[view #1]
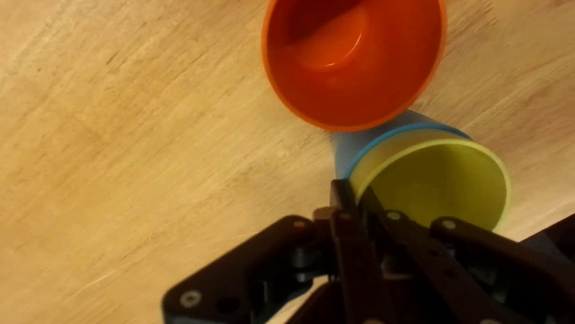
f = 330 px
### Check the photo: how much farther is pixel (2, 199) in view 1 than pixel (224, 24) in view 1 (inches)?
approx. 1.9 inches

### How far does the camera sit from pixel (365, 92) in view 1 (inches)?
approx. 7.3 inches

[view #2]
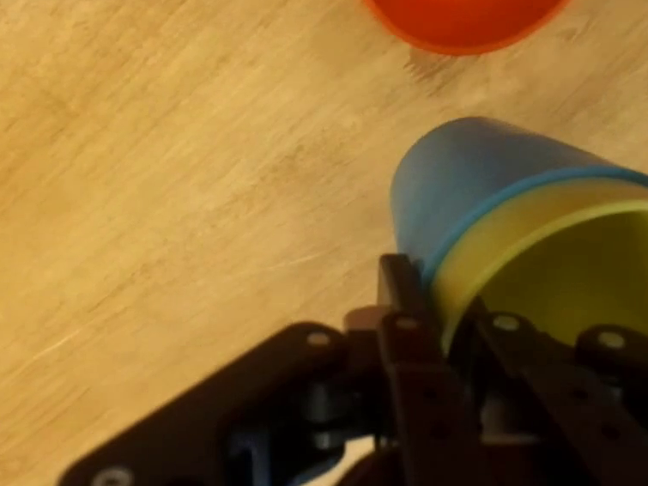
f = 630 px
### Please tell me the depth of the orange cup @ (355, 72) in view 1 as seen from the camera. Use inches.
approx. 8.3 inches

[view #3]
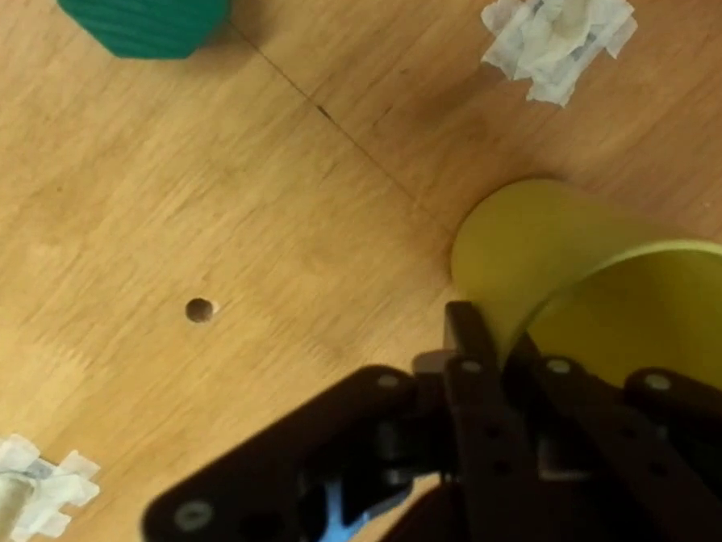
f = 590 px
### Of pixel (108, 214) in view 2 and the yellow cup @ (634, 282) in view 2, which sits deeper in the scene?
pixel (108, 214) in view 2

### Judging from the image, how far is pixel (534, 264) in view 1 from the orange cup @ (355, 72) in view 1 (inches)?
approx. 5.7 inches

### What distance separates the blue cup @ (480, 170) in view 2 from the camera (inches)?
approx. 6.7 inches

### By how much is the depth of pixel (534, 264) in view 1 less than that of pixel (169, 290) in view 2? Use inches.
9.6 inches

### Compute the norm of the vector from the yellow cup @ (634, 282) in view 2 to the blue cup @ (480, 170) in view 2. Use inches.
approx. 2.5 inches

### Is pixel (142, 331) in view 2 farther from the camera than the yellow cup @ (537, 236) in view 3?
yes

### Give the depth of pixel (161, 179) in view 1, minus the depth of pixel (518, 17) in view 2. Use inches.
1.9 inches

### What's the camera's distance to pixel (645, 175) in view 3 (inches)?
approx. 8.6 inches

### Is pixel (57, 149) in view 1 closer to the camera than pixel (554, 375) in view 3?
no

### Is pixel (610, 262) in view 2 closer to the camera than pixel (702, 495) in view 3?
no

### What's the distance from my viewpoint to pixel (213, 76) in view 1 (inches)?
approx. 8.7 inches

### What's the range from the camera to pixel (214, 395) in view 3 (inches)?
approx. 8.8 inches

